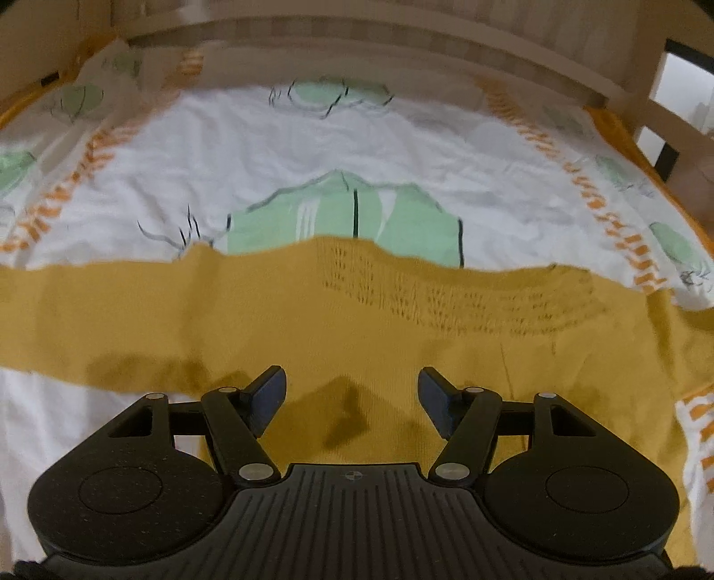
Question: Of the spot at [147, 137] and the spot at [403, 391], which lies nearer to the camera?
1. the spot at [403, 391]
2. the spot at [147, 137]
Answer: 1

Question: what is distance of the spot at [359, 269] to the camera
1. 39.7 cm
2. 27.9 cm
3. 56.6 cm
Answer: 2

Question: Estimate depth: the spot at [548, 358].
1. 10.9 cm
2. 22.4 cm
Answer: 2

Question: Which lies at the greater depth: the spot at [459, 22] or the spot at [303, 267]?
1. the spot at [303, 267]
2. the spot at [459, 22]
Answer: 2

